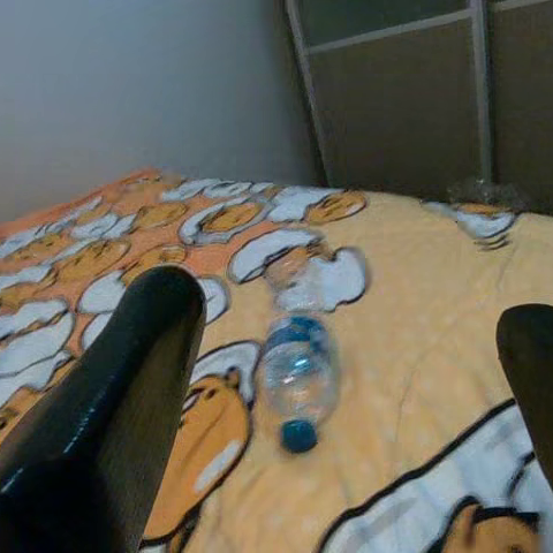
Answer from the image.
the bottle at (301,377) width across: 6.7 centimeters
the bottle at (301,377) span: 12.0 centimeters
